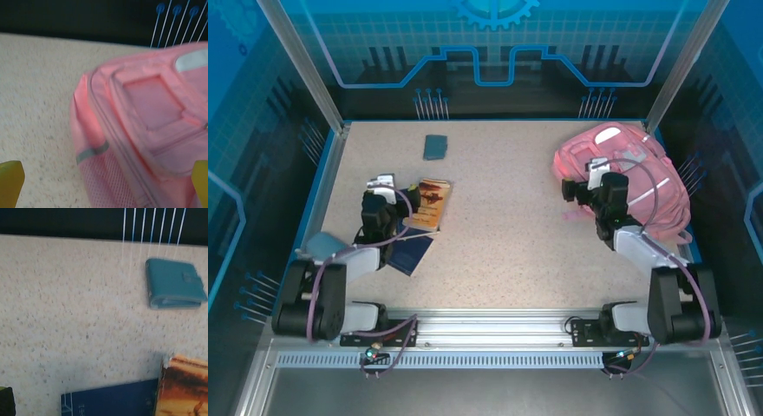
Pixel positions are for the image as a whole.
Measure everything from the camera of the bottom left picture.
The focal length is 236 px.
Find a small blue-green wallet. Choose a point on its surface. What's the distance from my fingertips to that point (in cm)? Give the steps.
Where the fingertips would meet: at (126, 400), depth ≈ 9.3 cm
Small blue-green wallet: at (175, 284), depth ≈ 32.8 cm
Ahead = object depth - fingertip depth = 32.8 - 9.3 = 23.5 cm
Right of the fingertips ≈ 7.1 cm
Down from the fingertips ≈ -7.6 cm
Straight-line distance = √(ahead² + right² + down²) = √(23.5² + 7.1² + (-7.6)²) = 25.7 cm
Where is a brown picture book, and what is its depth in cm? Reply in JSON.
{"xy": [202, 411], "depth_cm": 18.6}
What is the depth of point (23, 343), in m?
0.27
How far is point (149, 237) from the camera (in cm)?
47.1
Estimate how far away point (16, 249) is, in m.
0.42
